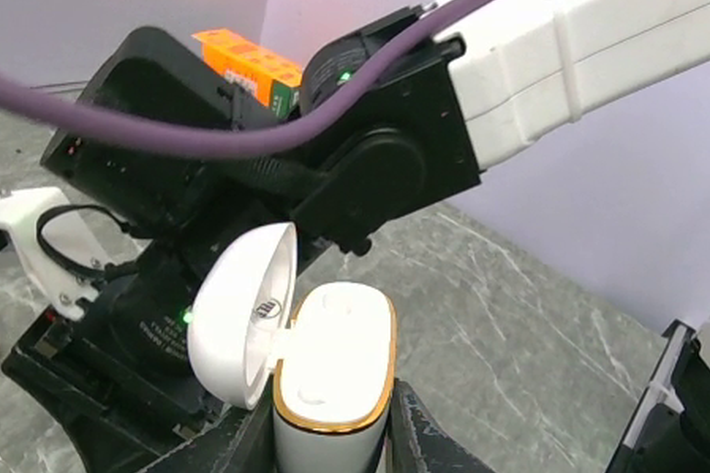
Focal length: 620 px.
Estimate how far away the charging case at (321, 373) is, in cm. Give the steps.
Physical size ≈ 5.0 cm
Edge pixels: (223, 252), (380, 446)
Size in pixels = √((380 − 223)² + (446 − 252)²) = 250 px
Distance = focal length × physical size ÷ size in pixels = 620 × 5.0 ÷ 250 = 12.4 cm
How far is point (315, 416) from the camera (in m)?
0.11
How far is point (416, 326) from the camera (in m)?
0.59
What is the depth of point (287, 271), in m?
0.14
